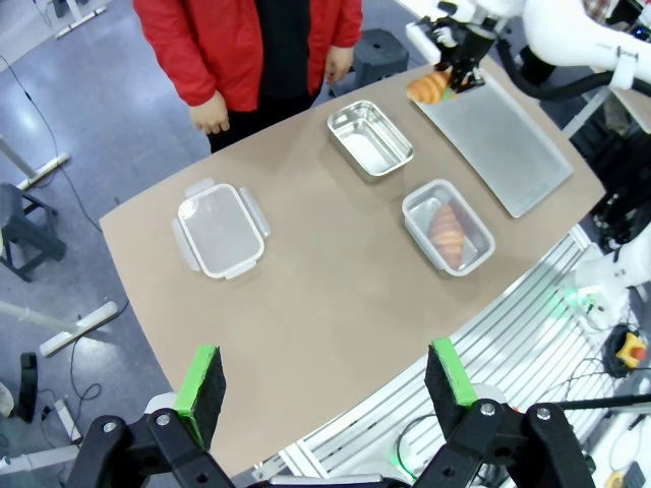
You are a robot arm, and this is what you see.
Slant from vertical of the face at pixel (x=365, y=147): 90°
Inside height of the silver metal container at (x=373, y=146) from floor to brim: 5.1 cm
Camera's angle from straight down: 21°
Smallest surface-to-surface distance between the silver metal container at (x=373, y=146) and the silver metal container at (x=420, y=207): 6.2 cm
